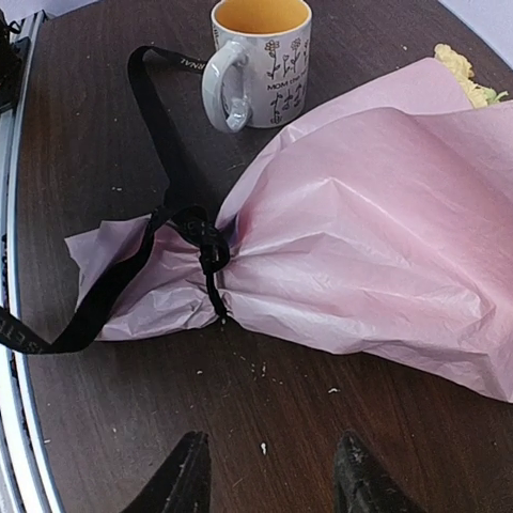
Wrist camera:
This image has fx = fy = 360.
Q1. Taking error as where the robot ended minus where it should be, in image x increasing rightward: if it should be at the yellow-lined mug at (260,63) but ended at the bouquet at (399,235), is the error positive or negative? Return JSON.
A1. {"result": "positive"}

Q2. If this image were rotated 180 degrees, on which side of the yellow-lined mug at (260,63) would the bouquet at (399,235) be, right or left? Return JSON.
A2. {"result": "left"}

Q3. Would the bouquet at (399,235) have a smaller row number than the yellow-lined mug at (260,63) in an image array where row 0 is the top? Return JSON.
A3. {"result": "no"}

